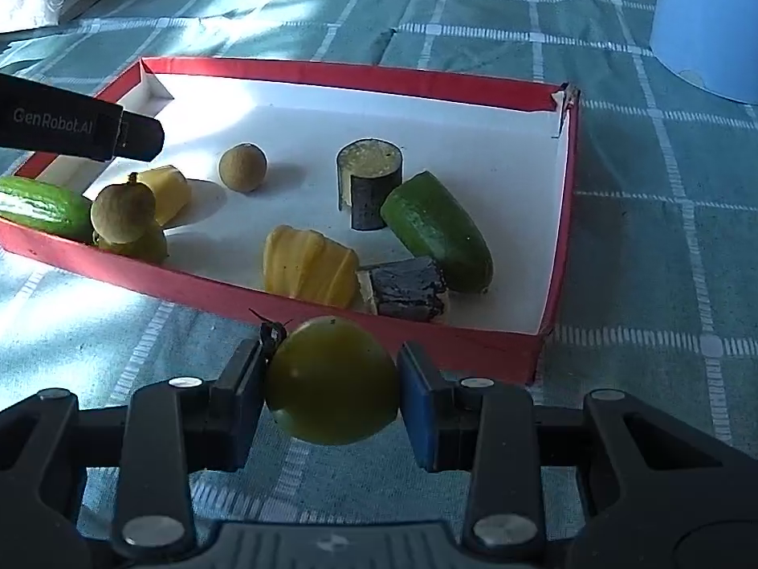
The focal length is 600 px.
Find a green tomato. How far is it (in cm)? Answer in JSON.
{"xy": [328, 380], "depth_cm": 12.5}
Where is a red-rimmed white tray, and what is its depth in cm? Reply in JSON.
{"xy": [498, 141], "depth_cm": 36.1}
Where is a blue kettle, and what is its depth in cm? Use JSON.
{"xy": [739, 25], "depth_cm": 36.9}
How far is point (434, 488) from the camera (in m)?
0.209
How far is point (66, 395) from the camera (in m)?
0.083
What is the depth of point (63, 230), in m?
0.311
